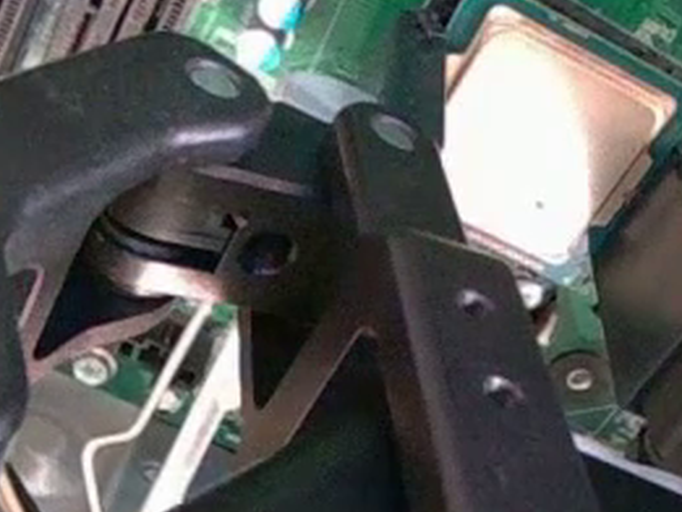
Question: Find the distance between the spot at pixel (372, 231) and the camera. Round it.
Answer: 4 inches

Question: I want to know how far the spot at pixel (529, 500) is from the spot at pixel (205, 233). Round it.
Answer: 2 inches

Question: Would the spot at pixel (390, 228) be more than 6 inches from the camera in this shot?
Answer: No

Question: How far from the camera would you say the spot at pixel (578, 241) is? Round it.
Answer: 6 inches

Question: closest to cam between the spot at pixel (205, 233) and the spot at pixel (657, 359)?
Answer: The spot at pixel (205, 233)

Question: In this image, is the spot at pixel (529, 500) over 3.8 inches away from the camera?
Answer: No

